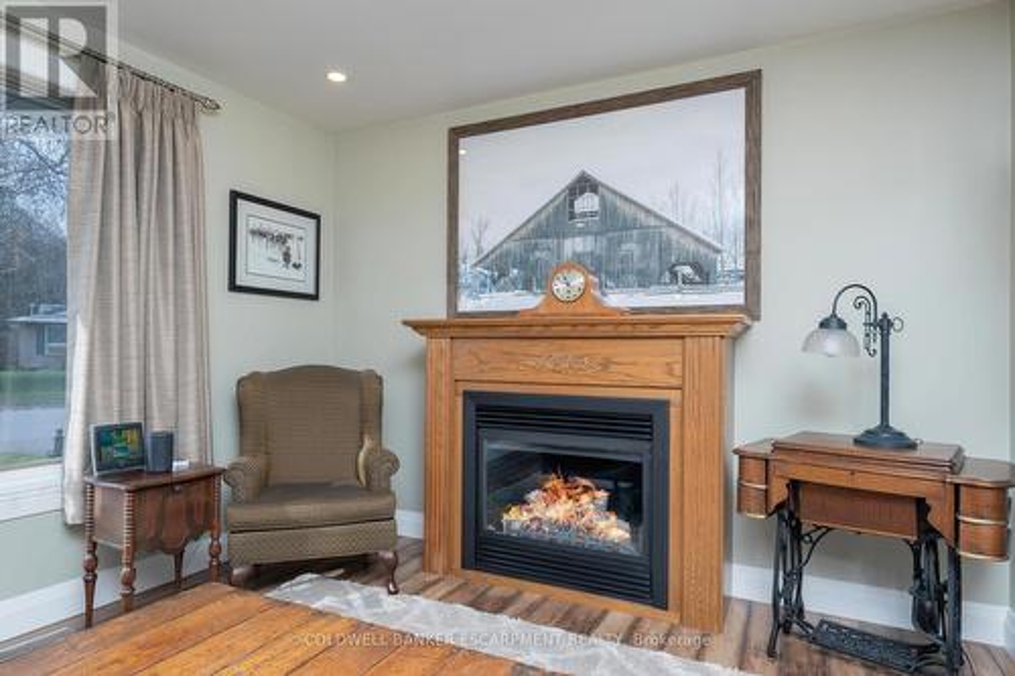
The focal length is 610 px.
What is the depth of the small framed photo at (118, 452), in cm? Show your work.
Edges: (91, 448), (145, 448)
Physical size ≈ 22.3 cm
Size in the image = 145 - 91 = 54 px
Depth = focal length × physical size / size in the image = 610 × 22.3 / 54 = 251.9 cm
